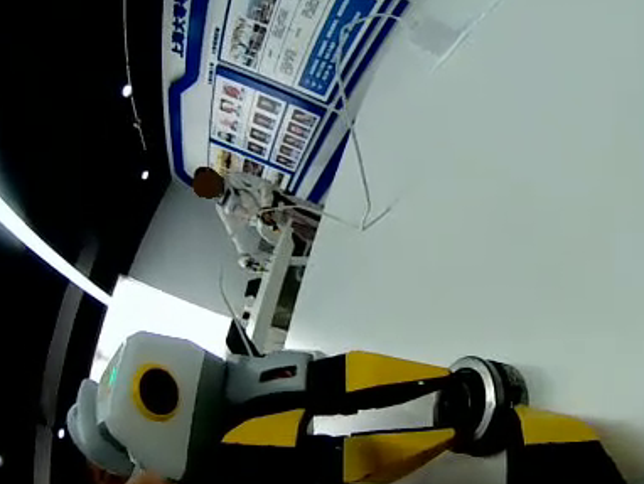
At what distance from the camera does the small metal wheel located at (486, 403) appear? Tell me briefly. The small metal wheel located at (486, 403) sits 11.2 centimeters from the camera.
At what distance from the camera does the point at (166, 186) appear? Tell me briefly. The point at (166, 186) sits 453.0 centimeters from the camera.
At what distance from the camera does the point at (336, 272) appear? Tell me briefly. The point at (336, 272) sits 49.6 centimeters from the camera.
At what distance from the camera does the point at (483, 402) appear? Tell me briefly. The point at (483, 402) sits 11.4 centimeters from the camera.
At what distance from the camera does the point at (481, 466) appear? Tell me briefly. The point at (481, 466) sits 11.9 centimeters from the camera.
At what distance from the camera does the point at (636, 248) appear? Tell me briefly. The point at (636, 248) sits 8.6 centimeters from the camera.
